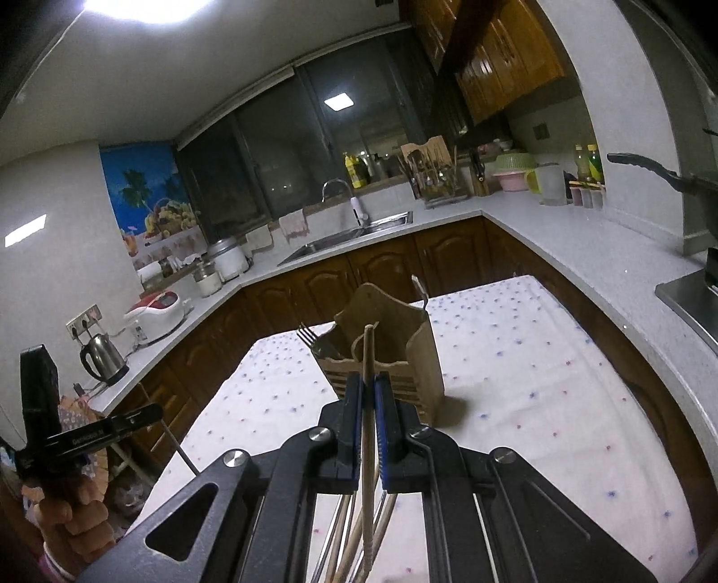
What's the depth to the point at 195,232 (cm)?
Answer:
~204.7 centimeters
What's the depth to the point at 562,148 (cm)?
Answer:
~94.6 centimeters
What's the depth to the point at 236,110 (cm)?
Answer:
~169.4 centimeters
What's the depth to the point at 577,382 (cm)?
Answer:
~28.0 centimeters
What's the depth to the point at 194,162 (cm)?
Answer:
~191.8 centimeters
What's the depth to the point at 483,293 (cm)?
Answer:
~59.1 centimeters
